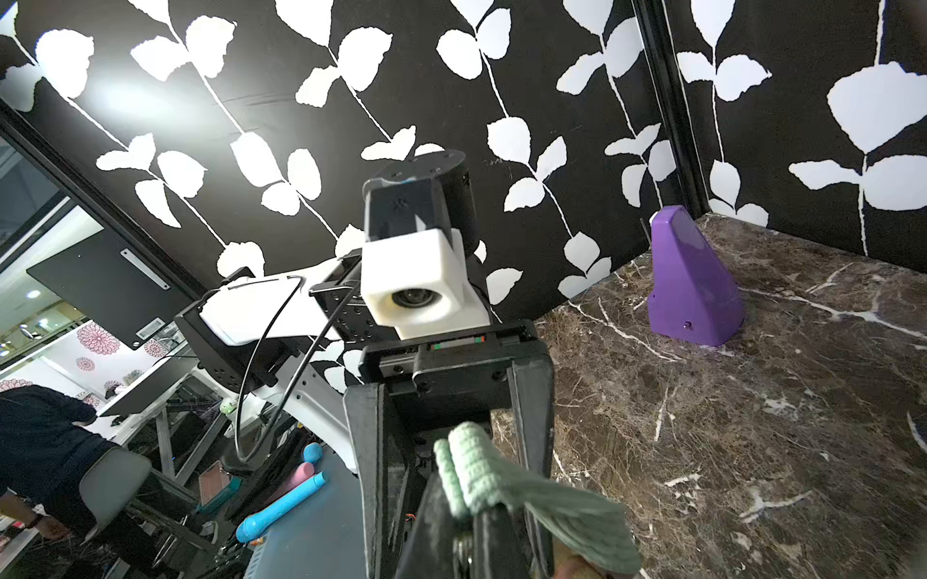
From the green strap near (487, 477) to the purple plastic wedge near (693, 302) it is 504 mm.
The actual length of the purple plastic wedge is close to 161 mm.
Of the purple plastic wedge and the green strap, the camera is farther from the purple plastic wedge.
